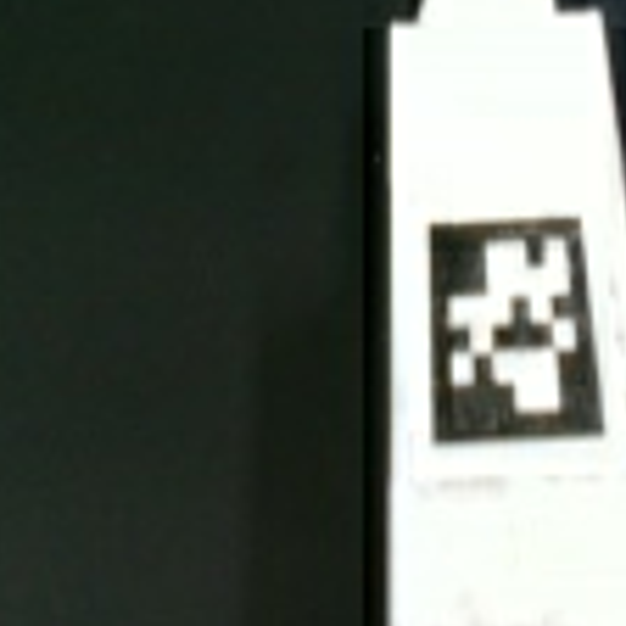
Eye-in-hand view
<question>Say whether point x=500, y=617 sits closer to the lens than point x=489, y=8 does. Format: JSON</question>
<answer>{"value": true}</answer>
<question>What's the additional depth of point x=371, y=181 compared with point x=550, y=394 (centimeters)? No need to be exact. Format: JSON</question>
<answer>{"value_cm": 6}</answer>
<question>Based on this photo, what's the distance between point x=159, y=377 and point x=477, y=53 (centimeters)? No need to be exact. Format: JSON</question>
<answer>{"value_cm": 6}</answer>
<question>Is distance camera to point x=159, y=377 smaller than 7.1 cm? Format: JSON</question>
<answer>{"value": false}</answer>
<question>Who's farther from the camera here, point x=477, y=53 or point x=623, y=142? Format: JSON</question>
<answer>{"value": "point x=623, y=142"}</answer>
